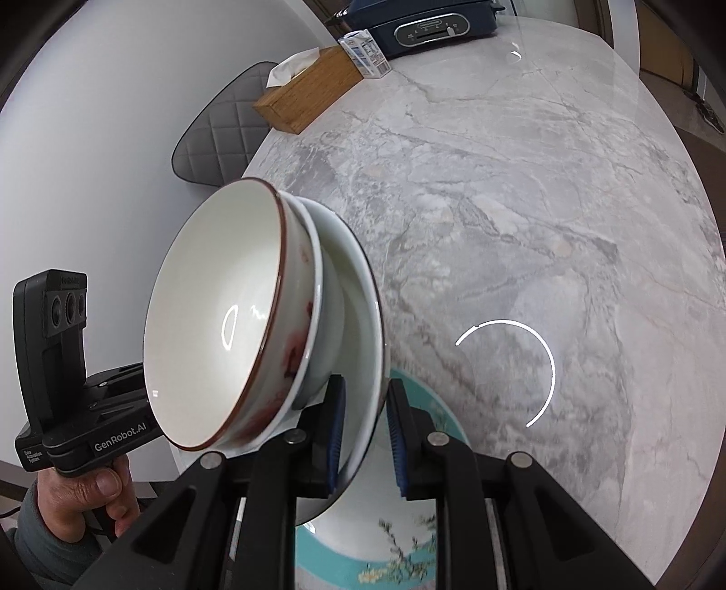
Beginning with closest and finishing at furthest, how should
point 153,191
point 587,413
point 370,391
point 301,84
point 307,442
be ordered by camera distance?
1. point 307,442
2. point 370,391
3. point 587,413
4. point 301,84
5. point 153,191

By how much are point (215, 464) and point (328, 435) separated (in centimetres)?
3.5

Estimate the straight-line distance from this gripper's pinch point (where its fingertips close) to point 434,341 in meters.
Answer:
0.114

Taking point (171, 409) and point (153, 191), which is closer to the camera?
point (171, 409)

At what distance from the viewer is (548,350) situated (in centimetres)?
17.9

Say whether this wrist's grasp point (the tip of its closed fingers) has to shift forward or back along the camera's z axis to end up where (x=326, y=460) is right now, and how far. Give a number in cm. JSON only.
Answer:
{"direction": "back", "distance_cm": 6.1}

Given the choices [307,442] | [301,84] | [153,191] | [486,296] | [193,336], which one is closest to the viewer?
[307,442]

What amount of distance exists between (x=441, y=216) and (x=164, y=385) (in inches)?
10.39

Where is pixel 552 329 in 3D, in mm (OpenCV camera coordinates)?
(148, 13, 181)

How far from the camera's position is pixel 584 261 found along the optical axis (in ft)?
0.586

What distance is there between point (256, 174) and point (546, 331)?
545 mm

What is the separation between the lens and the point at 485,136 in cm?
25.7

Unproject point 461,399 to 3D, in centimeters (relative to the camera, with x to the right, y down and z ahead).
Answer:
(7.7, 6.8, 20.2)

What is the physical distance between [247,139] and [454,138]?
28.80 inches

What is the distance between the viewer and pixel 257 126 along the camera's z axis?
69.4 centimetres

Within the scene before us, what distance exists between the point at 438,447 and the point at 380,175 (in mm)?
318

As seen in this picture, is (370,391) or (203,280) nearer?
(370,391)

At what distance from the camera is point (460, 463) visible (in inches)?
2.47

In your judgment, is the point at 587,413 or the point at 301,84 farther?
the point at 301,84

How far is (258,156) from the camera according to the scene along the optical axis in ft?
1.656

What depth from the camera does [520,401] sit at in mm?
179

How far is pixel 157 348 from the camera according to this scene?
0.381 feet

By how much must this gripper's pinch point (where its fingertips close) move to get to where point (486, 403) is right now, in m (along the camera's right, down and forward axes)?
(0.093, 0.033, 0.062)

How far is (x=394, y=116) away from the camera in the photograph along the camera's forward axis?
1.112ft

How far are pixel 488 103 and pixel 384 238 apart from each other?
254mm

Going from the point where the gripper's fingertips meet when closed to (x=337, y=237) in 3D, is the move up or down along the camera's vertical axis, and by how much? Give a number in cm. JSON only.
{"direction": "up", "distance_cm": 6.5}

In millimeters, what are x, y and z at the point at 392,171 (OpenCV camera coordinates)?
(35, -171, 304)
